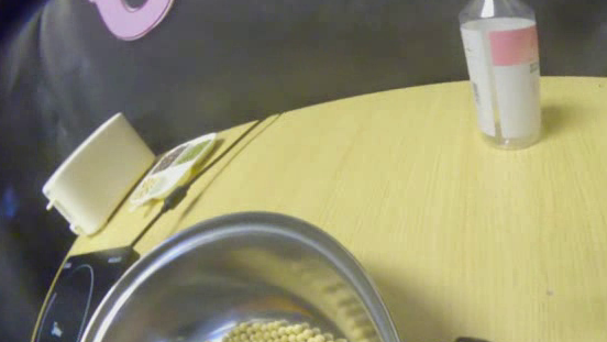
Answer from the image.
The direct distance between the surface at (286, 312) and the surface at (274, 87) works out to 44 cm.
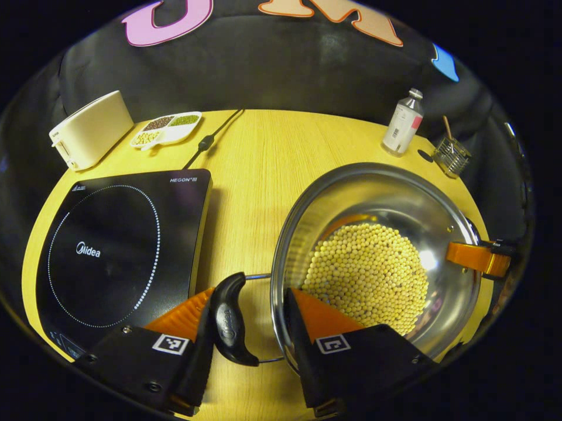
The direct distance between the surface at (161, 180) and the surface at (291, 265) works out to 17 cm.
